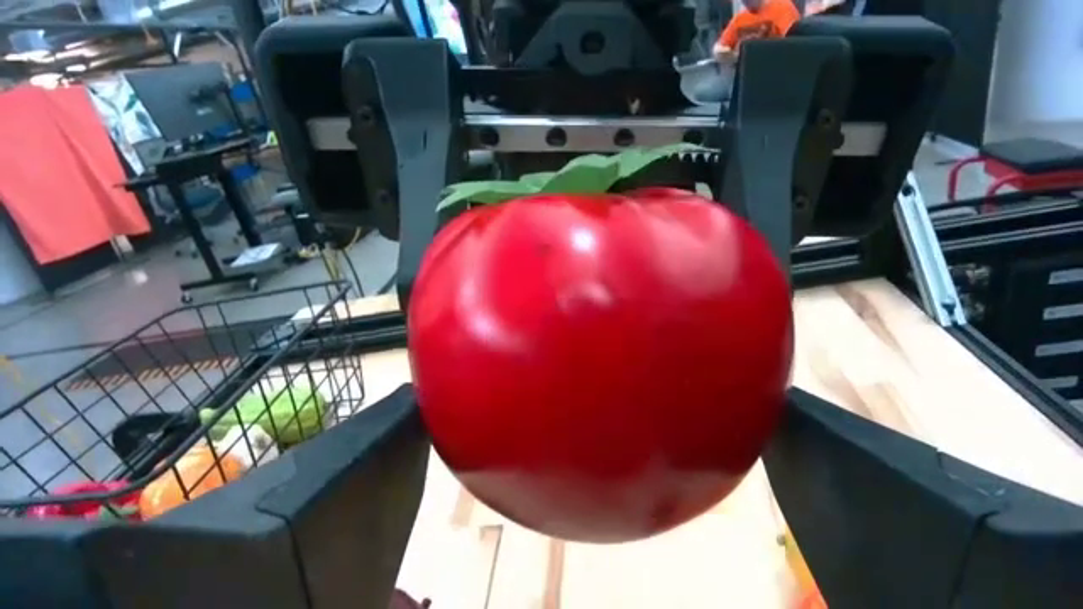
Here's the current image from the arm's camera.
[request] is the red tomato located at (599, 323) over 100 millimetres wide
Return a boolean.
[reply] False
